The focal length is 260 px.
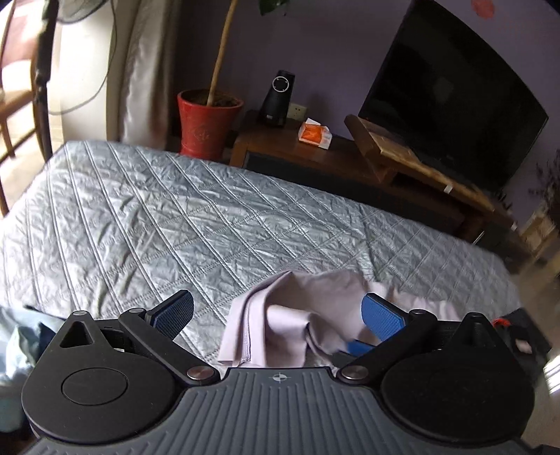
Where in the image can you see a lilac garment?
[298,315]

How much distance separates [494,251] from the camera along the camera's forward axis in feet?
4.110

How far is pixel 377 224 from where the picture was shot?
0.537 metres

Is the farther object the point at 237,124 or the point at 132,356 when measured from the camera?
the point at 237,124

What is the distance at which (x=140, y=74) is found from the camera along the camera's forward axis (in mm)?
741

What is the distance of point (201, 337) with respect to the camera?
0.902ft

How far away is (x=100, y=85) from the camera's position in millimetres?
668

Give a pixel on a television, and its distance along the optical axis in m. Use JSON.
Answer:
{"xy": [455, 98], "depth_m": 0.832}

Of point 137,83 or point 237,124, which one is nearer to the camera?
point 137,83

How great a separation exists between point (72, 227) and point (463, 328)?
17.57 inches

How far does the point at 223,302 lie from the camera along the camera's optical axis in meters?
0.316

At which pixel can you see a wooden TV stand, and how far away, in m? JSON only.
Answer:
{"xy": [350, 154], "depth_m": 1.123}

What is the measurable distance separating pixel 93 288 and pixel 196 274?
0.141m

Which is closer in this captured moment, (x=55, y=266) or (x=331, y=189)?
(x=55, y=266)

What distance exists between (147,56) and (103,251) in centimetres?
82.0

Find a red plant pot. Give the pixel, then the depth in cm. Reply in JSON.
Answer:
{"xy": [207, 122], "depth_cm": 83.1}

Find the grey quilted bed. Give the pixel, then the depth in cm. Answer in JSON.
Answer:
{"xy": [157, 209], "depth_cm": 38.4}

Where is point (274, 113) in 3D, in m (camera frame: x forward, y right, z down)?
(1.025, -0.019, -0.523)

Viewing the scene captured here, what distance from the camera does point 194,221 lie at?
0.394 m

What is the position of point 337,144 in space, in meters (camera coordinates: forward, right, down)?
(1.157, 0.273, -0.437)

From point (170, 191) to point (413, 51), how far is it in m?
1.013

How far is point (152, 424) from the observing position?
41 millimetres
